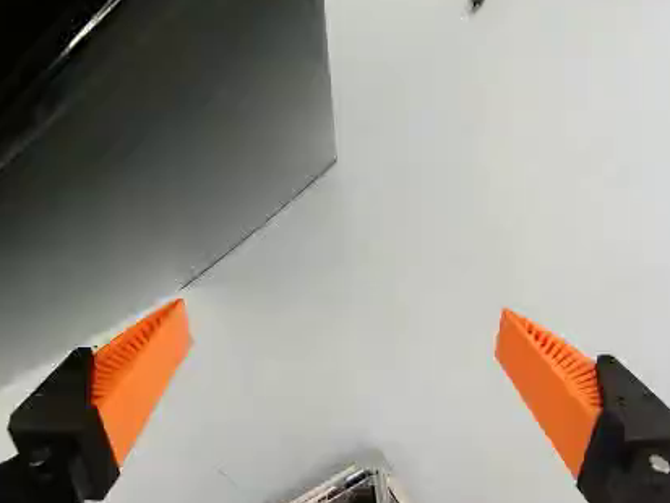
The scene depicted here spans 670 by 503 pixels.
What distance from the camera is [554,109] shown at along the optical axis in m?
0.865

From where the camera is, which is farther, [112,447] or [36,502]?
[112,447]

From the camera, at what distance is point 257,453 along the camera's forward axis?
37.55 inches

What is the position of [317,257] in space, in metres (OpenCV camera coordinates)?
(-0.040, 0.016, 0.903)

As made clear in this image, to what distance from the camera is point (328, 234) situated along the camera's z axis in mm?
898

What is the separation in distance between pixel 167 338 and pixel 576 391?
151 mm

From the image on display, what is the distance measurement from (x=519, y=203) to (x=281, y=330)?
0.629m

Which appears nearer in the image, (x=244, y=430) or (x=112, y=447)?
(x=112, y=447)

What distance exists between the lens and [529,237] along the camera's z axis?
2.946 feet

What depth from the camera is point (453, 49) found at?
0.856 m

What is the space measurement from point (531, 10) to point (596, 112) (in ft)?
0.912

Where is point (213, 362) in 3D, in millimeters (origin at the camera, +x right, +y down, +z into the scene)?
(-280, 259, 924)

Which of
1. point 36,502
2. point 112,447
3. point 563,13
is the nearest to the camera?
point 36,502

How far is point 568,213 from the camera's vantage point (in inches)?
35.04

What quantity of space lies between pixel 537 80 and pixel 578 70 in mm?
96

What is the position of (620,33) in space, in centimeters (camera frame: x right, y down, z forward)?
(65.6, -50.0, 84.0)

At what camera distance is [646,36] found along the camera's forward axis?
2.752 ft

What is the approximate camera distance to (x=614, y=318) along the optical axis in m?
0.918

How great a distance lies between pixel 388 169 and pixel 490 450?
0.714 meters

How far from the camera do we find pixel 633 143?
0.868 metres

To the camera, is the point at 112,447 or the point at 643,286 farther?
the point at 643,286

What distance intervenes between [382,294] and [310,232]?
0.720 ft

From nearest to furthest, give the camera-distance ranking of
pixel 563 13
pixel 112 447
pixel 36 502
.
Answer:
pixel 36 502
pixel 112 447
pixel 563 13
